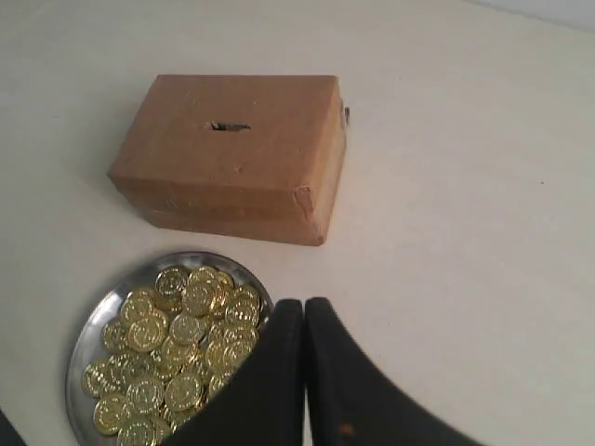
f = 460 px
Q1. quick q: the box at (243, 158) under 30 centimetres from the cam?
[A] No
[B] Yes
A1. [A]

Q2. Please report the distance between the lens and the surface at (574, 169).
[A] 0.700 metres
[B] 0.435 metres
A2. [B]

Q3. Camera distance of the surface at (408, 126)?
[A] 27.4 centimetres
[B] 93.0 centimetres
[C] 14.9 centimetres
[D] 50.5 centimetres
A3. [D]

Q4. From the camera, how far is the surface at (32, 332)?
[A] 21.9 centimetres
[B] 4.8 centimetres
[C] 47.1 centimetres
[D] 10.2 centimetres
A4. [C]

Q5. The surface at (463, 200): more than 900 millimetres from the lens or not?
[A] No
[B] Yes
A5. [A]

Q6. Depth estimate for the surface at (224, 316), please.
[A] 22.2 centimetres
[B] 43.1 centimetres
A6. [B]

